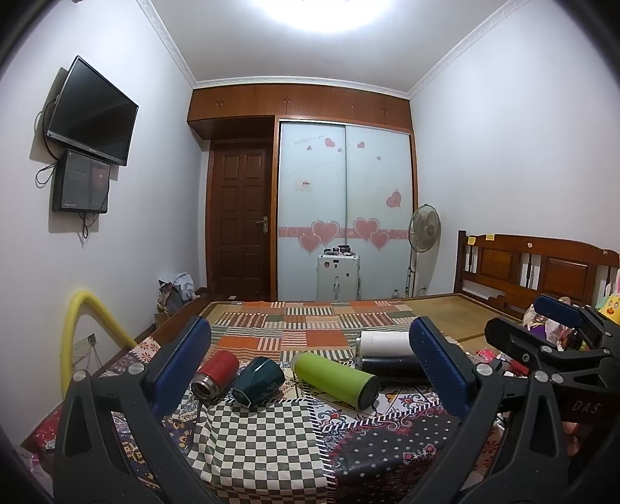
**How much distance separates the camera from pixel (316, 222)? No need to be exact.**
238 centimeters

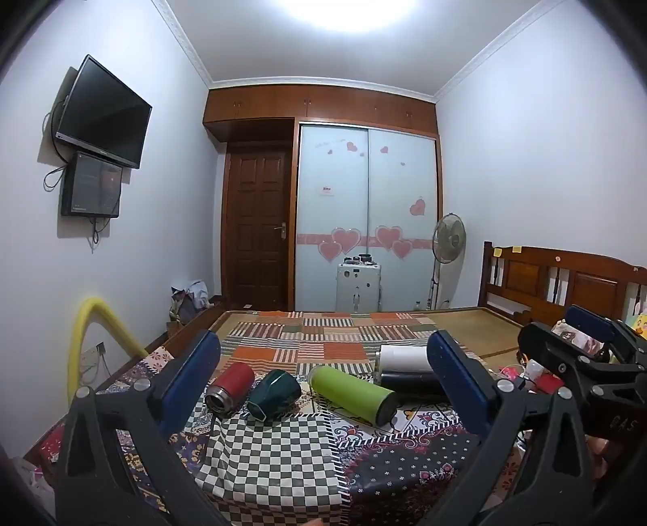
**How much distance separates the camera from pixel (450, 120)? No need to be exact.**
202 centimeters

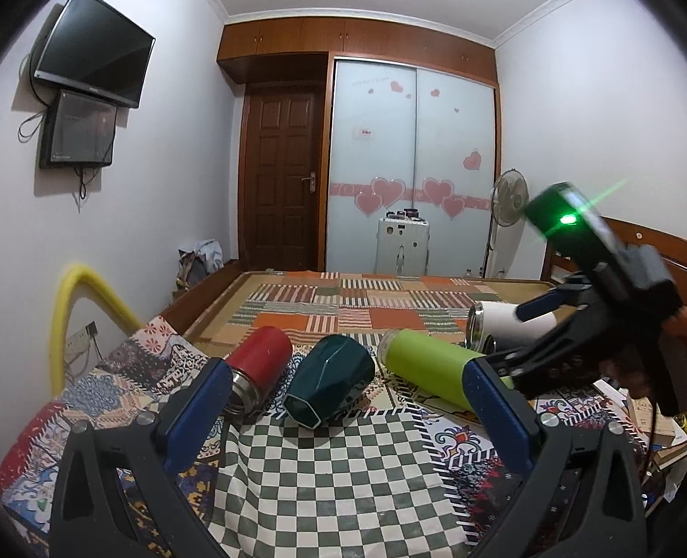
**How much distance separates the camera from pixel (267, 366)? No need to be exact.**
27 centimeters

